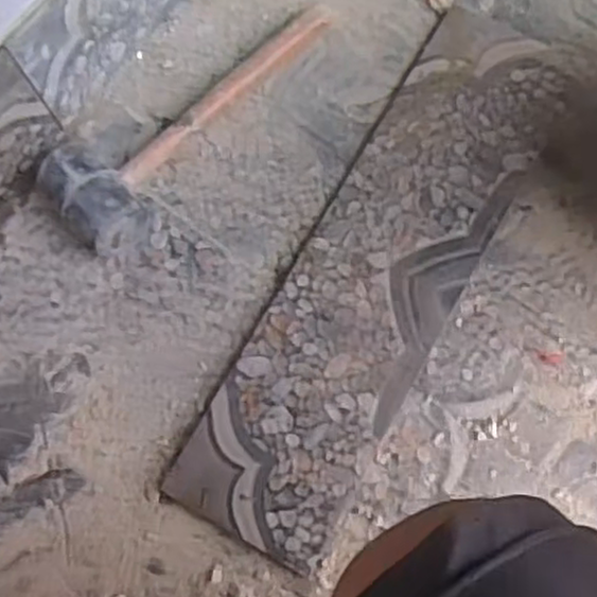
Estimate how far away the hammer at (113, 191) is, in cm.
67.3
